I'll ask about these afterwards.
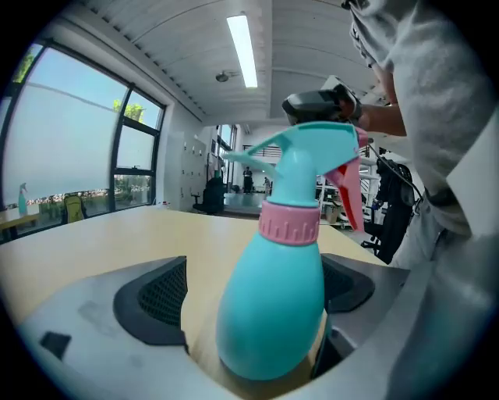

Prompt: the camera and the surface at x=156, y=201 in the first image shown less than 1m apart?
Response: No

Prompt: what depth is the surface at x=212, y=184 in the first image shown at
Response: Maybe 2.71m.

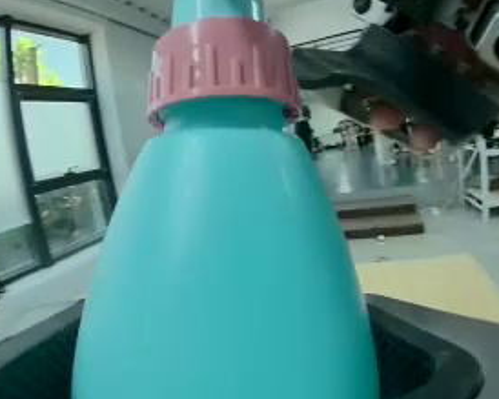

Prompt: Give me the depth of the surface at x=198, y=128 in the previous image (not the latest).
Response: Depth: 2.89m.

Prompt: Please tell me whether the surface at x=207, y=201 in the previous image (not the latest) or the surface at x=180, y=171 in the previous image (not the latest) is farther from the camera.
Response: The surface at x=207, y=201 in the previous image (not the latest) is deeper.

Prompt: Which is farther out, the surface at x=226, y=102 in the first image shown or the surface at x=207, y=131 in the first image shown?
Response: the surface at x=207, y=131 in the first image shown

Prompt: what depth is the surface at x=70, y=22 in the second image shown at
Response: The depth is 2.00m.

